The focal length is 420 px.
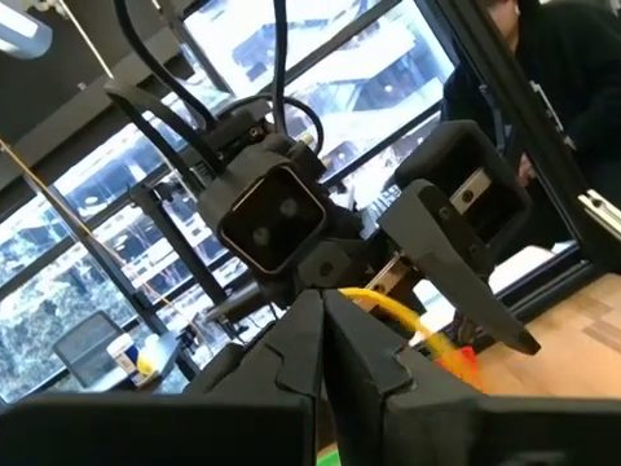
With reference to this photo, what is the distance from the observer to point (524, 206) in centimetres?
20.7

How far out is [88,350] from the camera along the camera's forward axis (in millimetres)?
2942

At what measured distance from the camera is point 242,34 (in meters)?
3.109

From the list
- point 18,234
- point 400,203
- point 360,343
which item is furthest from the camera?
point 18,234

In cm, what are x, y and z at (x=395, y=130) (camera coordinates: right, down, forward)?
(65.8, -80.9, 336.2)

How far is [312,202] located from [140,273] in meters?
3.279

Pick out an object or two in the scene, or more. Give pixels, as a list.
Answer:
- yellow band (369, 298)

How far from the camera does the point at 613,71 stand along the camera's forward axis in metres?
1.130

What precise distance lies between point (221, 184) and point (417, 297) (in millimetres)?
113

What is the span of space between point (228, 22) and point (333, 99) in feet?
3.179

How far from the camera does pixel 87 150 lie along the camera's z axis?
9.734ft

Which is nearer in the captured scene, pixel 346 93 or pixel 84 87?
pixel 84 87

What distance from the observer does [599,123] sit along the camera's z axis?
3.923 ft

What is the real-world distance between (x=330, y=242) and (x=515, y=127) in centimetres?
43.3

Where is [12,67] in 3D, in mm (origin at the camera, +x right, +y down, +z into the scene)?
(-2092, -1158, 2771)

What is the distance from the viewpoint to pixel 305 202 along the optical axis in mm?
201

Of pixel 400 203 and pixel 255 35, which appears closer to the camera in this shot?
pixel 400 203

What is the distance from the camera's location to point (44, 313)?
3165 millimetres
